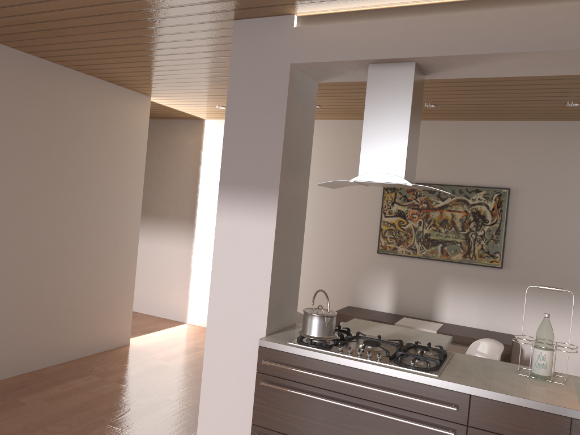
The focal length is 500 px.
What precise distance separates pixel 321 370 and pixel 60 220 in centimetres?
307

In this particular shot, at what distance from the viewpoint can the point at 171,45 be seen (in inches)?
139

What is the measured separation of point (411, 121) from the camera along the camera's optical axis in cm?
259

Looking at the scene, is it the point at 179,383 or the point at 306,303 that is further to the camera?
the point at 306,303

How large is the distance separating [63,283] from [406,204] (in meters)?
3.52

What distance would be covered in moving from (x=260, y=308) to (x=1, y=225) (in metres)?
2.52

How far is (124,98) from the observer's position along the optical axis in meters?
5.10

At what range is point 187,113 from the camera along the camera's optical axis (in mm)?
6278

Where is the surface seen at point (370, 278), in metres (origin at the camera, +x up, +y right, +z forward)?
(-0.68, 0.89, 5.58)

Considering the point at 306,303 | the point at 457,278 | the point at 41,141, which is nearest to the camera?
the point at 41,141

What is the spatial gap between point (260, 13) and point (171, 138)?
428cm

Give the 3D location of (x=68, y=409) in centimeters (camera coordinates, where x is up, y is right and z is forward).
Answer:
(-142, -164, 371)

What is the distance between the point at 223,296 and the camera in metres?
2.93

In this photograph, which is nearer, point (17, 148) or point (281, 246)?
point (281, 246)

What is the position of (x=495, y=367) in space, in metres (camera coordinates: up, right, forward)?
(-0.78, 1.06, 2.60)

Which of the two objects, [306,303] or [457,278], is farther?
[306,303]

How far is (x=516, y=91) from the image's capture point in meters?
3.91

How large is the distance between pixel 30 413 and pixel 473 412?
3.04 meters

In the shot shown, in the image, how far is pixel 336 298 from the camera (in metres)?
5.75

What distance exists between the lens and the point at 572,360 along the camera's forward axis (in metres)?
4.71

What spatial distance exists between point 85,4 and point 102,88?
2.03 meters

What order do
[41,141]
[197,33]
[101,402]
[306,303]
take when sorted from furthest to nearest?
[306,303]
[41,141]
[101,402]
[197,33]

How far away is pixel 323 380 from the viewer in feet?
8.43
